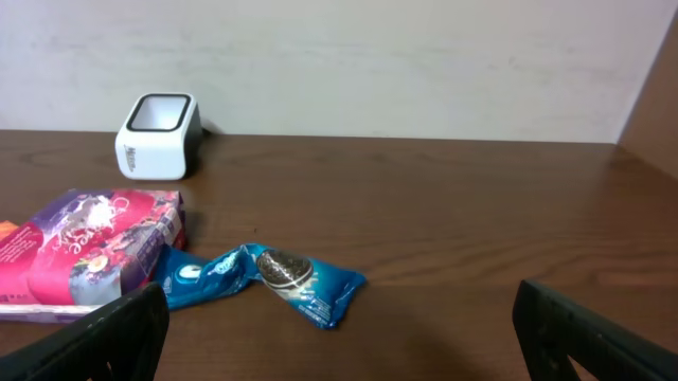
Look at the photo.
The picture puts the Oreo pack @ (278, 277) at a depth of 27.2 cm.
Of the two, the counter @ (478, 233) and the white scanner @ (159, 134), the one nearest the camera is the counter.
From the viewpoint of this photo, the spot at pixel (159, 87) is 55.4 cm away.
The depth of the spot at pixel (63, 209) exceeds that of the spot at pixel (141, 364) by 22.0 cm.
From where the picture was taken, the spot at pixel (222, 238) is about 36.3 cm away.
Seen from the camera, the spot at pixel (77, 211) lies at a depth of 29.9 cm.
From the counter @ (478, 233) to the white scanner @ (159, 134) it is 40.3 cm.
